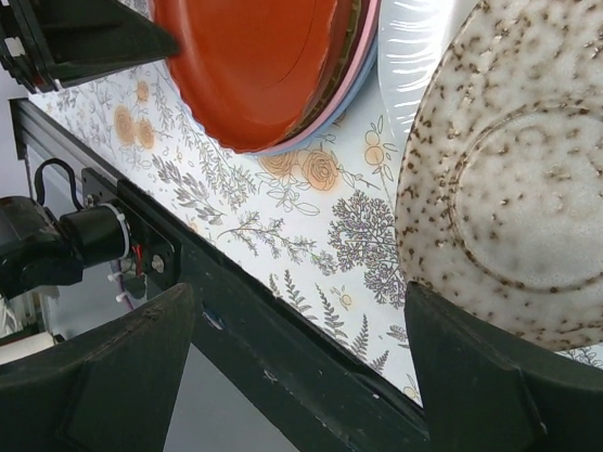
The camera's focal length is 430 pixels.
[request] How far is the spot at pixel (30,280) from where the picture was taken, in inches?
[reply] approx. 15 in
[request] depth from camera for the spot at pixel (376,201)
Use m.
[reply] approx. 0.26 m
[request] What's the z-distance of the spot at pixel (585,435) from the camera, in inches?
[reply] approx. 2 in
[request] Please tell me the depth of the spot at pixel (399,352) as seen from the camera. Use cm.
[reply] approx. 27 cm
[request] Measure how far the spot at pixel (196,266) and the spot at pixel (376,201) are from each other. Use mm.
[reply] approx. 226 mm
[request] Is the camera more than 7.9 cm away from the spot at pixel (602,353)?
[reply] yes
